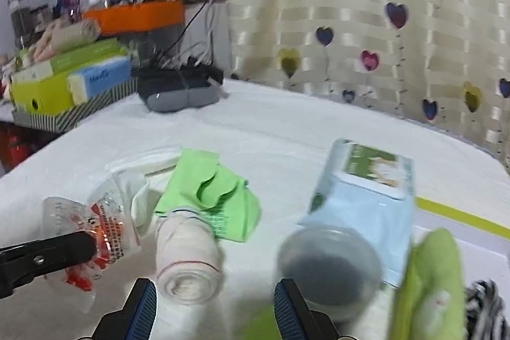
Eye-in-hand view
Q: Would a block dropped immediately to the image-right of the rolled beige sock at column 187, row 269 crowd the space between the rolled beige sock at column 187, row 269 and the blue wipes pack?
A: yes
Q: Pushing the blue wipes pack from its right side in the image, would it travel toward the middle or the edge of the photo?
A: the middle
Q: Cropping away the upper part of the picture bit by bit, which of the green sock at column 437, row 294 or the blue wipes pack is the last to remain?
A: the green sock
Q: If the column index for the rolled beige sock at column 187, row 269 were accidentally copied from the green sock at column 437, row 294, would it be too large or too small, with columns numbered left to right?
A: too large
